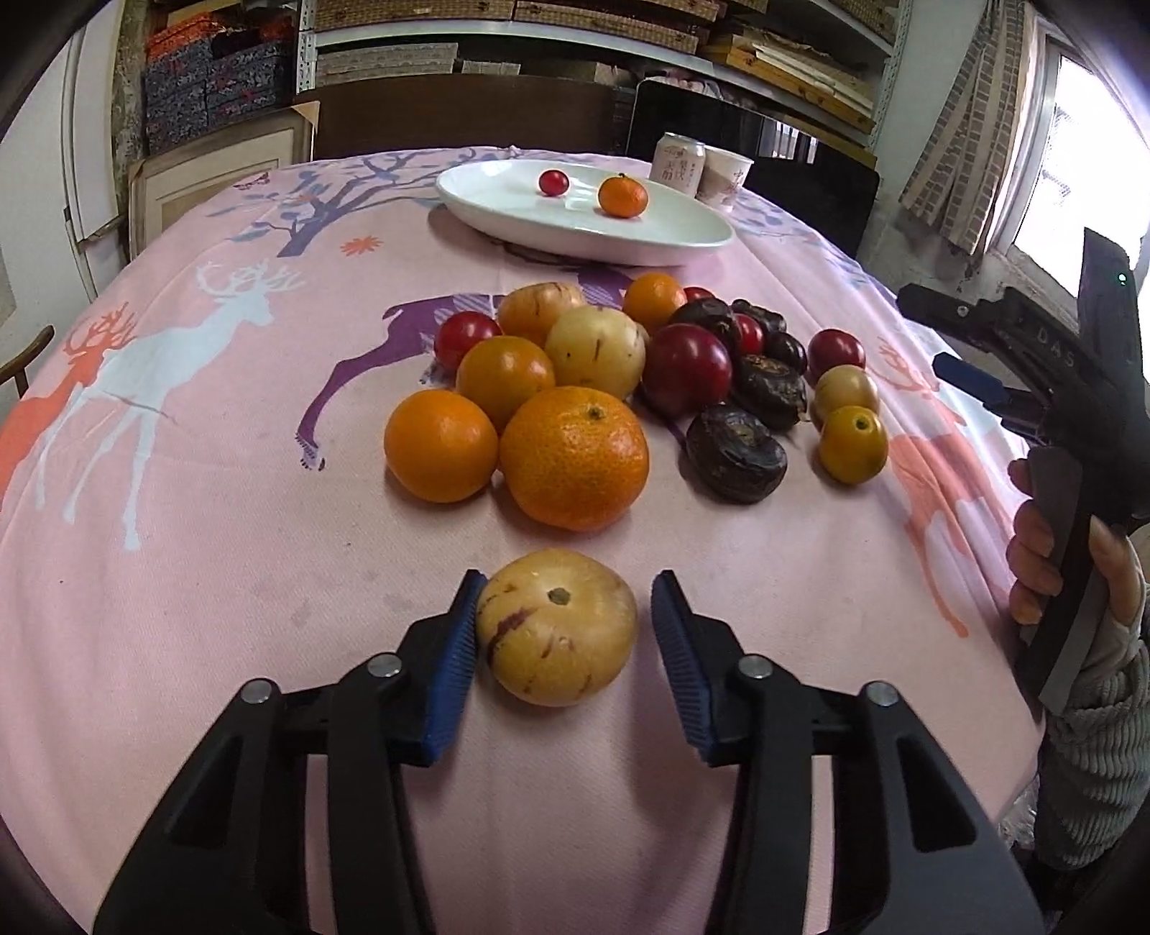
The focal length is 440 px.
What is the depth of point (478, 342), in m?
0.157
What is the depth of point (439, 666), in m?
0.079
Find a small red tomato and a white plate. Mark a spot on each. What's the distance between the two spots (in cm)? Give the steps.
Small red tomato: pixel (465, 329), depth ~ 17.4 cm
White plate: pixel (497, 196), depth ~ 34.8 cm
Gap in the image plane ~ 19.8 cm
Depth gap = 34.8 - 17.4 = 17.4 cm
Straight-line distance = sqrt(gap in the image plane**2 + depth gap**2) = sqrt(19.8**2 + 17.4**2) = 26.4 cm
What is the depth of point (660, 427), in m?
0.190
